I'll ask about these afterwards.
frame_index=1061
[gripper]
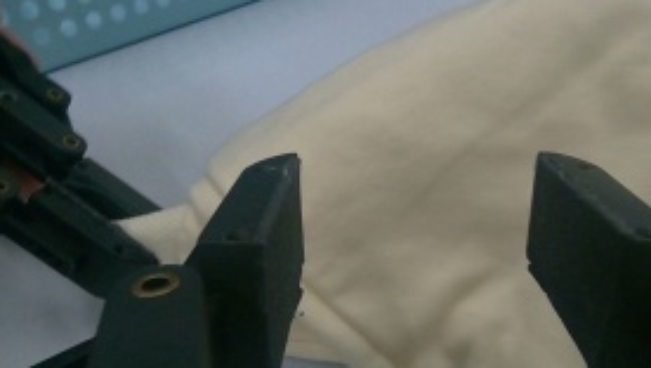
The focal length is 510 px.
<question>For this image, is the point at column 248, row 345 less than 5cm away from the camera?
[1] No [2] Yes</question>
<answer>1</answer>
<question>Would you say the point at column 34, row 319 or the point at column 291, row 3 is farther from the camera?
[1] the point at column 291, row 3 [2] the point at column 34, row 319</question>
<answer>1</answer>
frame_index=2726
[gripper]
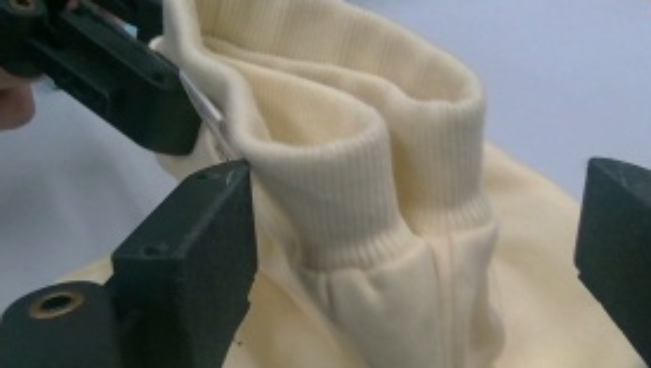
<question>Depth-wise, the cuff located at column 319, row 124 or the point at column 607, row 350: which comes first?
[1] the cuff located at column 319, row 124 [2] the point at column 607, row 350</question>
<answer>1</answer>
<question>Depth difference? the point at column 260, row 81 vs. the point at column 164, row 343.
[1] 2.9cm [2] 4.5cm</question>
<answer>2</answer>
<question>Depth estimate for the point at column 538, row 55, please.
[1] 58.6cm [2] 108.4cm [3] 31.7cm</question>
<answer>3</answer>
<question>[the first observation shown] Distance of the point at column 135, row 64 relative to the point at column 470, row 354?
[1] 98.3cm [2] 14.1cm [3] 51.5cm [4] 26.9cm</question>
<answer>4</answer>
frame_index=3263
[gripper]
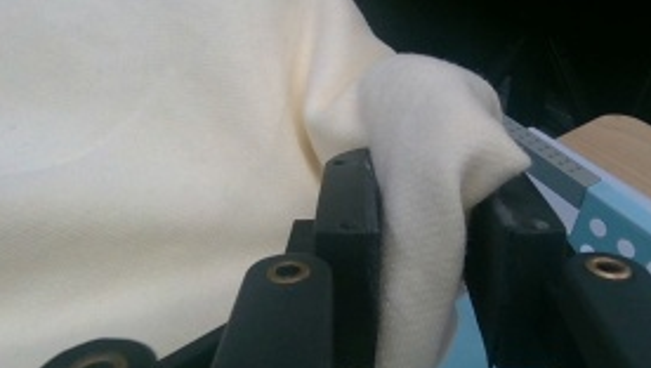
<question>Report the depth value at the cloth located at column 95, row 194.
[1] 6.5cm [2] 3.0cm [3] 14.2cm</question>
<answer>3</answer>
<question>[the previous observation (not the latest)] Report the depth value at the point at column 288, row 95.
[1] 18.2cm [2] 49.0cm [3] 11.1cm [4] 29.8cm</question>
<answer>3</answer>
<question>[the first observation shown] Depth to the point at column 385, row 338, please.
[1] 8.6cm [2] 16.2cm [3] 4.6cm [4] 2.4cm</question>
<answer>2</answer>
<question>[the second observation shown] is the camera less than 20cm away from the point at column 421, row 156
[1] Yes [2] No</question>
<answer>1</answer>
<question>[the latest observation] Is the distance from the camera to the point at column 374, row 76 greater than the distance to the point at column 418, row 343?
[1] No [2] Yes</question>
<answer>2</answer>
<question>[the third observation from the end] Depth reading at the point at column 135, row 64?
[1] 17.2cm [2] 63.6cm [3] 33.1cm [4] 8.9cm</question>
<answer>3</answer>
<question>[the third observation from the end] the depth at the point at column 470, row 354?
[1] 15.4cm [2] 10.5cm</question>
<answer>1</answer>
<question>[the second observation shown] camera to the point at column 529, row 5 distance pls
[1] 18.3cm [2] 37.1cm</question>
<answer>2</answer>
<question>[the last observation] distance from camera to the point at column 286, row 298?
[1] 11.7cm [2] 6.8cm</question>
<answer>2</answer>
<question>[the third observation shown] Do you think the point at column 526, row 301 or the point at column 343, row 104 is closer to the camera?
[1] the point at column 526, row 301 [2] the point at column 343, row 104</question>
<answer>1</answer>
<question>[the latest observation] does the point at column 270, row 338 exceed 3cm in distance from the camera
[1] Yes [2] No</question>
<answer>1</answer>
